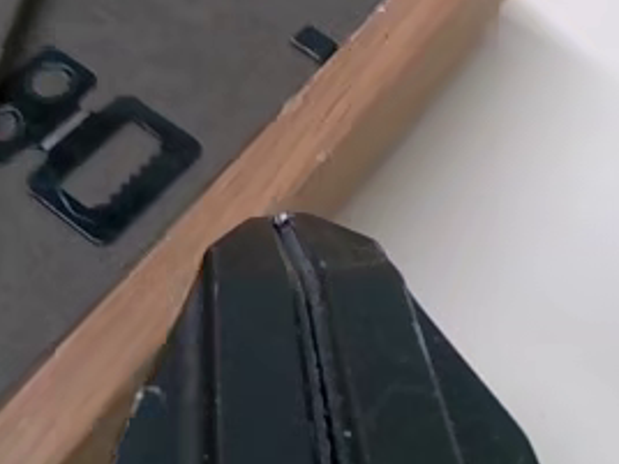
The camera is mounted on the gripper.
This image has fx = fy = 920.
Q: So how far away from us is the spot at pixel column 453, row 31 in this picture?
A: 14.8 centimetres.
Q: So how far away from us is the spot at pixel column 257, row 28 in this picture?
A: 13.6 centimetres.
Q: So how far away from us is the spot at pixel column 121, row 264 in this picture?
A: 11.2 centimetres.
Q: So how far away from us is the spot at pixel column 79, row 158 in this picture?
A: 12.0 centimetres.
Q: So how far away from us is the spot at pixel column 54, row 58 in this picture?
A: 12.8 centimetres.
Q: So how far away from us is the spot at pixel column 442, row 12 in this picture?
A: 14.0 centimetres.
